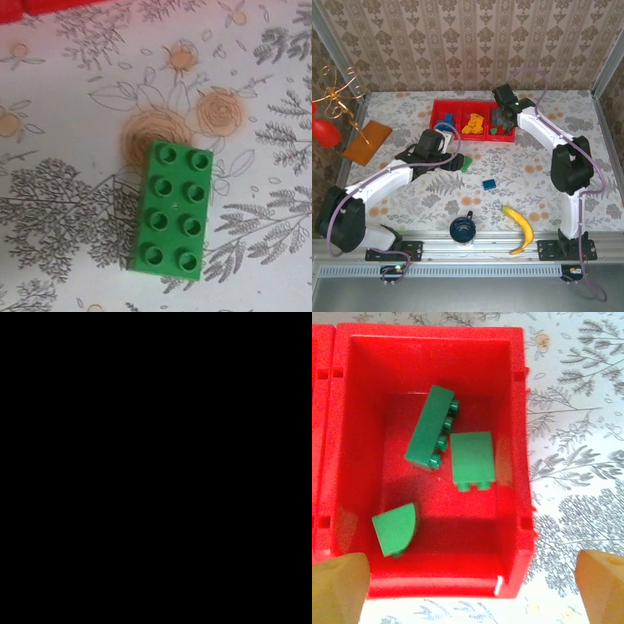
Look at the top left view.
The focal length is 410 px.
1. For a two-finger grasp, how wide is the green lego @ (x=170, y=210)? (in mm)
Probably around 33 mm.
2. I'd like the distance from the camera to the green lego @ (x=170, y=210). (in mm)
About 194 mm from the camera.
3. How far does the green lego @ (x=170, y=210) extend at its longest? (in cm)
Probably 6.3 cm.
